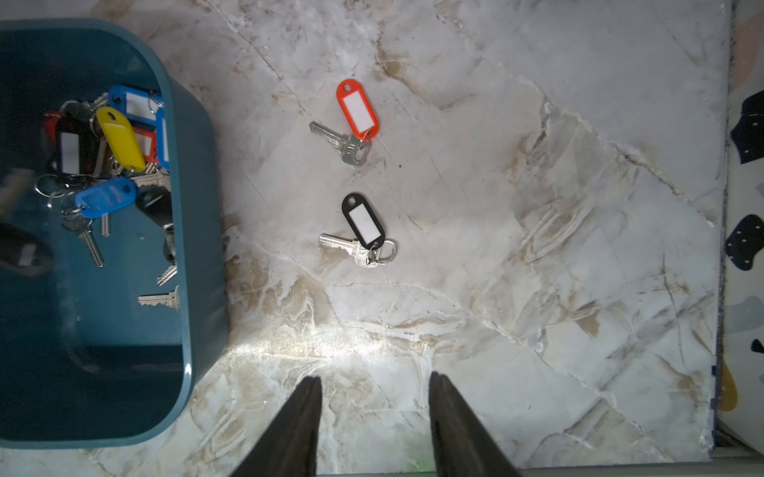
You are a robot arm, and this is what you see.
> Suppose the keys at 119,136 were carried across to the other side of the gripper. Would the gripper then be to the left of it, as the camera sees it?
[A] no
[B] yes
[B]
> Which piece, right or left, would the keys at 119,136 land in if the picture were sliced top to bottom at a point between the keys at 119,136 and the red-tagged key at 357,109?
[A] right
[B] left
[B]
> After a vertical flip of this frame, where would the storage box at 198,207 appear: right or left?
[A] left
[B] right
[A]
